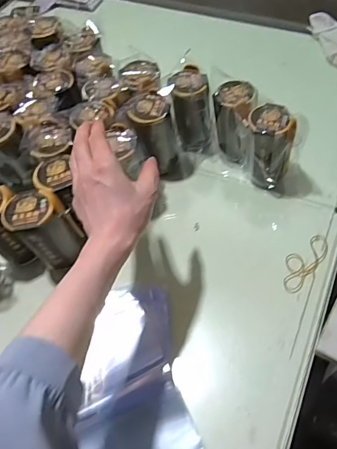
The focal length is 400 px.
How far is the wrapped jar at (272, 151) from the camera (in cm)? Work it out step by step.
Edge pixels: (270, 103), (270, 189)
Actual size ≈ 14.3 cm
Apparent size = 189 - 103 = 86 px
Depth = focal length × actual size / apparent size = 400 × 14.3 / 86 = 66.5 cm
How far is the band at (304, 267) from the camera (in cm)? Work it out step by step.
Edge pixels: (325, 236), (283, 287)
Actual size ≈ 10.2 cm
Apparent size = √((325 - 283)² + (287 - 236)²) = 66 px
Depth = focal length × actual size / apparent size = 400 × 10.2 / 66 = 61.8 cm
